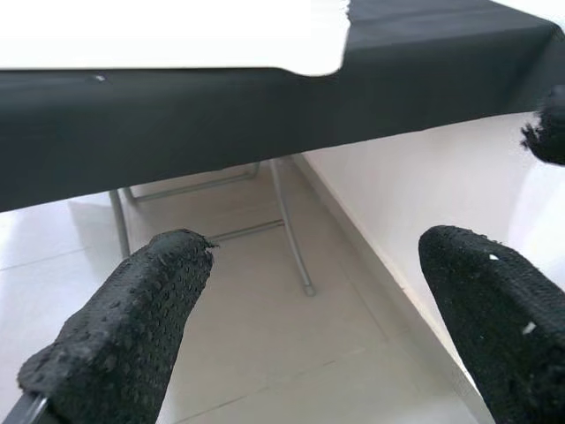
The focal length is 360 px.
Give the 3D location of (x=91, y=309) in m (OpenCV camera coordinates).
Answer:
(-0.033, 0.016, 0.061)

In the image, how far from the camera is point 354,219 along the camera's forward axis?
3.332 feet

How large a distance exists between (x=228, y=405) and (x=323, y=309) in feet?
0.967

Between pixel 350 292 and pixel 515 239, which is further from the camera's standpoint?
pixel 350 292

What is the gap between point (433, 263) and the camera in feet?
0.307

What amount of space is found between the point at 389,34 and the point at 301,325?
0.676 meters

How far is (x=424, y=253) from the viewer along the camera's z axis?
0.099 m

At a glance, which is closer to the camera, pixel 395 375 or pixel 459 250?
pixel 459 250

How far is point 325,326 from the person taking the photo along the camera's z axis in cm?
84.7

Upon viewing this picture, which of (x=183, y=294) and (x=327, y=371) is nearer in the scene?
(x=183, y=294)

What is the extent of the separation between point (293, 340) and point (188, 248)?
797 mm

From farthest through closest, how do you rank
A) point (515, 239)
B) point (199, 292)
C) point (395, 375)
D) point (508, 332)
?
1. point (395, 375)
2. point (515, 239)
3. point (199, 292)
4. point (508, 332)

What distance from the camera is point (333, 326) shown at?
84.7cm

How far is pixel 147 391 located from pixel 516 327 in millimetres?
68

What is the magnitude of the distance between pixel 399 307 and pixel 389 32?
0.707m

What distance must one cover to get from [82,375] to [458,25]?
424 mm

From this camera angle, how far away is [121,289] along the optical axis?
0.214ft

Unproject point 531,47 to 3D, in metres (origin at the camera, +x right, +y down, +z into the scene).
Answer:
(0.255, -0.174, 0.367)

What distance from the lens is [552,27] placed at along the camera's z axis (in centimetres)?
36.4

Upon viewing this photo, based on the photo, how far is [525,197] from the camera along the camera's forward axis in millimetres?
483

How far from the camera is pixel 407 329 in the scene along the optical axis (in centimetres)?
85.0

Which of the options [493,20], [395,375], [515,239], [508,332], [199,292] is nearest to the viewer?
[508,332]

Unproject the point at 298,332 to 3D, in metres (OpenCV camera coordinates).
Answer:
(0.034, 0.272, 0.838)
